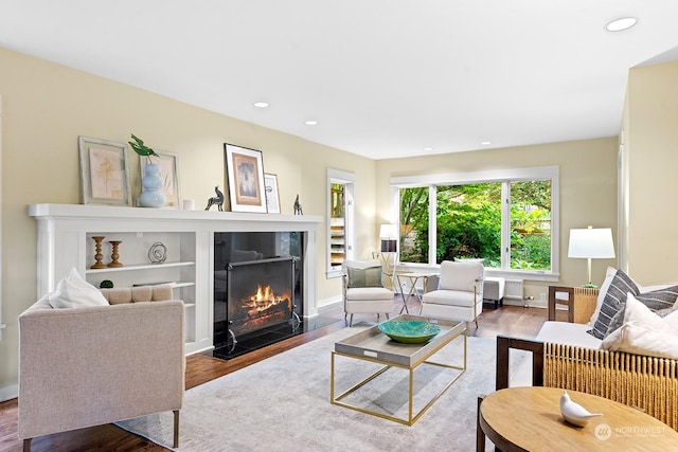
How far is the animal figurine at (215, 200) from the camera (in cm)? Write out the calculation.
Endpoints: (218, 186), (218, 211)
Physical span: about 26.7 cm
Span in the image = 211 - 186 = 25 px
Focal length: about 410 px
Depth = focal length * physical span / span in the image = 410 * 26.7 / 25 = 437.9 cm
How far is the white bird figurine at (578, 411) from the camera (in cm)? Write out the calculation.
Endpoints: (562, 392), (600, 416)
Physical span: about 16.0 cm
Span in the image = sqrt((600 - 562)^2 + (416 - 392)^2) = 45 px
Depth = focal length * physical span / span in the image = 410 * 16.0 / 45 = 145.8 cm
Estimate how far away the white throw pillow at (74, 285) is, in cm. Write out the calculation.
Endpoints: (48, 301), (108, 301)
Physical span: about 32.1 cm
Span in the image = 108 - 48 = 60 px
Depth = focal length * physical span / span in the image = 410 * 32.1 / 60 = 219.3 cm
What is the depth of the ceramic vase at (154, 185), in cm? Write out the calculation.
Endpoints: (152, 162), (152, 207)
Physical span: about 39.5 cm
Span in the image = 207 - 162 = 45 px
Depth = focal length * physical span / span in the image = 410 * 39.5 / 45 = 359.9 cm
